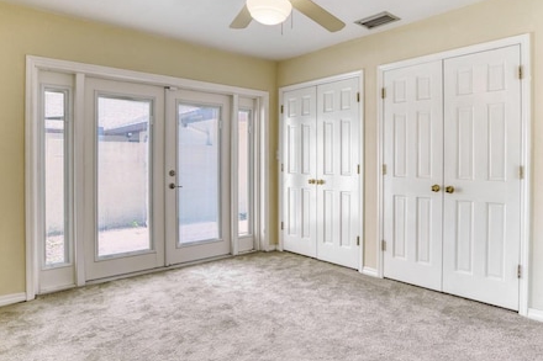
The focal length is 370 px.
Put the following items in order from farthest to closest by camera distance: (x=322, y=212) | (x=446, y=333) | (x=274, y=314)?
(x=322, y=212)
(x=274, y=314)
(x=446, y=333)

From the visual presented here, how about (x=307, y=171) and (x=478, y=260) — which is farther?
(x=307, y=171)

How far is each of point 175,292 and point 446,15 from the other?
3466mm

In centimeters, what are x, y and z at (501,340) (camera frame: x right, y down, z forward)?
(152, 106, 233)

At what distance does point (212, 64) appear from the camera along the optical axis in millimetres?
4422

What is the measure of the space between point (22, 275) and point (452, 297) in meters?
3.69

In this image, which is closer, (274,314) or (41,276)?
(274,314)

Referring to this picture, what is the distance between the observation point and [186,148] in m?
4.36

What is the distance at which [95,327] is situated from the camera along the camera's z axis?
2.83m

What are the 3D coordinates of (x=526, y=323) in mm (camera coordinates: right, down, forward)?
(1862, 1045, 2543)

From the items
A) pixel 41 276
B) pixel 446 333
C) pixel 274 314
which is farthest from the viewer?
pixel 41 276

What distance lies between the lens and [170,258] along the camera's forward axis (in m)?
4.29

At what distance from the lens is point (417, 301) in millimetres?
3051

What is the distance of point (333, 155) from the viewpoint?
4230mm

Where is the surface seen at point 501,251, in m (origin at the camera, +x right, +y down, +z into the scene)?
(1.85, 0.58, 2.81)

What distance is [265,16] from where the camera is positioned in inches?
78.4

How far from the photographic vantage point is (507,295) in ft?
9.10

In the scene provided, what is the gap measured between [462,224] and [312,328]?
1.56 m

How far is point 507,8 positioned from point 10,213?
4.39 metres

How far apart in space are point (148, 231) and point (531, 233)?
3.63 metres

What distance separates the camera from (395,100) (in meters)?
3.52

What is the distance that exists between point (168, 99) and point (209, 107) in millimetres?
511

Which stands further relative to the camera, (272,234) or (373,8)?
(272,234)
